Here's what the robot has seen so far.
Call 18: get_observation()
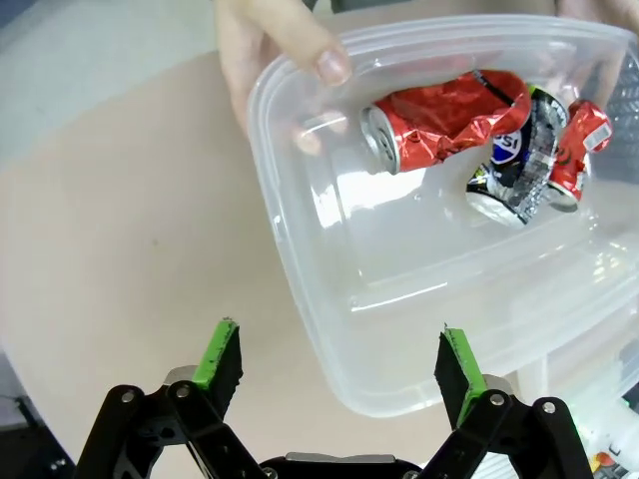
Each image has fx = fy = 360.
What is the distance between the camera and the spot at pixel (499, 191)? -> 249 millimetres
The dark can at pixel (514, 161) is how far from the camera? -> 243 millimetres
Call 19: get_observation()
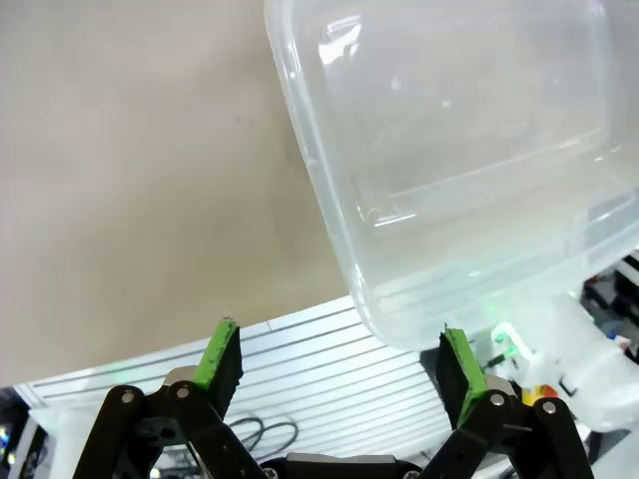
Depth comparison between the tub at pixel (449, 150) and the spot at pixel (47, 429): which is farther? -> The spot at pixel (47, 429)
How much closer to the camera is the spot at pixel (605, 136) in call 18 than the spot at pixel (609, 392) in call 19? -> 95 millimetres
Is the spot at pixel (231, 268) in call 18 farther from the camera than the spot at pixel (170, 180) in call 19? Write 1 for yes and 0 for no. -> 1
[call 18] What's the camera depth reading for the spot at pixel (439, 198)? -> 306 millimetres
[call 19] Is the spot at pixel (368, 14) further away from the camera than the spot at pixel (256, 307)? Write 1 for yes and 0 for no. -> 0
